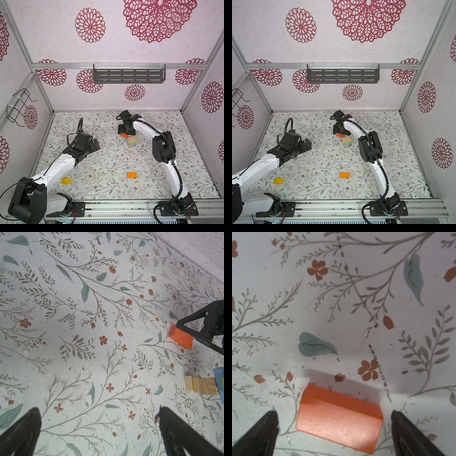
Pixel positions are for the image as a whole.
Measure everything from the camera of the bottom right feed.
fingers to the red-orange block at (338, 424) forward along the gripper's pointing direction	6 millimeters
